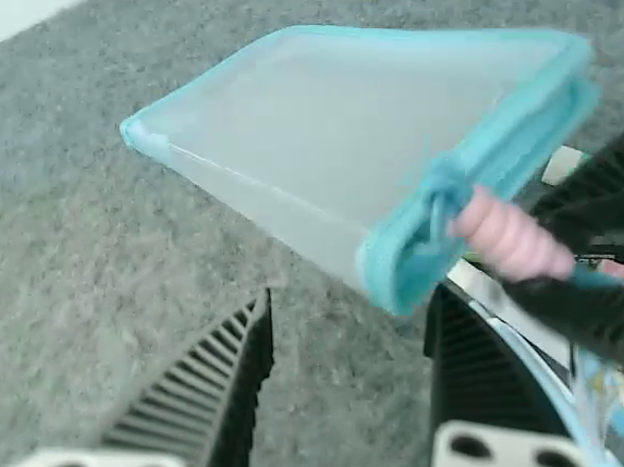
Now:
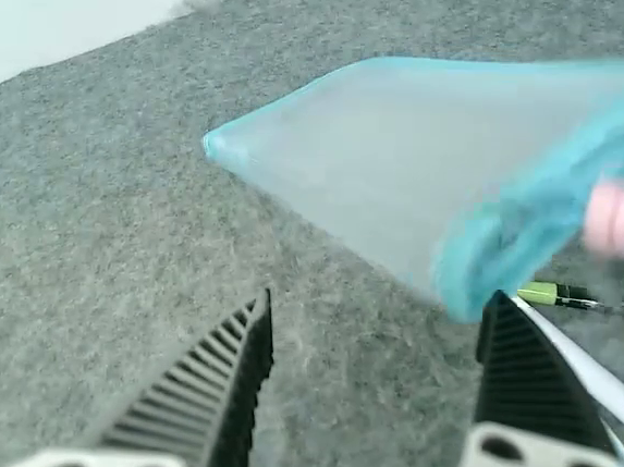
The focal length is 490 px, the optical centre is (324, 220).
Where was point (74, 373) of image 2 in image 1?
[19, 393]
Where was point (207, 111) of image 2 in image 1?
[131, 98]
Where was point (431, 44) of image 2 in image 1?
[358, 3]
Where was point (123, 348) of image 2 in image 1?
[67, 361]
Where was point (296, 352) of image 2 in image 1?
hidden
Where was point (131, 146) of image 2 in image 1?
[53, 144]
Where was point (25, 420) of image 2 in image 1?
out of view
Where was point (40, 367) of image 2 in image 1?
out of view
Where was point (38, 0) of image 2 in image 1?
out of view
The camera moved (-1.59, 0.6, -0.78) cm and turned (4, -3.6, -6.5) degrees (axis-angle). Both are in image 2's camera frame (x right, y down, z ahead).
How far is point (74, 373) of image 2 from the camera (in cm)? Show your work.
Same point in image 1: (19, 393)
Lens distortion: small
With the camera's turn undone = (19, 393) rotated by (-4, 3.6, 6.5) degrees = (34, 391)
Shift in x = 34 - 74 = -40 px
Pixels from centre = 34 - 324 = -290 px
Depth = (focal length · move right - pixels from centre · move ahead) / shift = (490 · (-1.59) - (-290) · (-0.78)) / (-40) = (-779.1 - 226.2) / (-40) = -1005.3 / (-40) = 25.1 cm
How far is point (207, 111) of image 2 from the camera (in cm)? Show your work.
Same point in image 1: (131, 98)
Lens distortion: small
With the camera's turn undone = (131, 98) rotated by (-4, 3.6, 6.5) degrees = (181, 117)
Shift in x = 181 - 207 = -26 px
Pixels from centre = 181 - 324 = -143 px
Depth = (focal length · move right - pixels from centre · move ahead) / shift = (490 · (-1.59) - (-143) · (-0.78)) / (-26) = (-779.1 - 111.54) / (-26) = -890.64 / (-26) = 34.3 cm
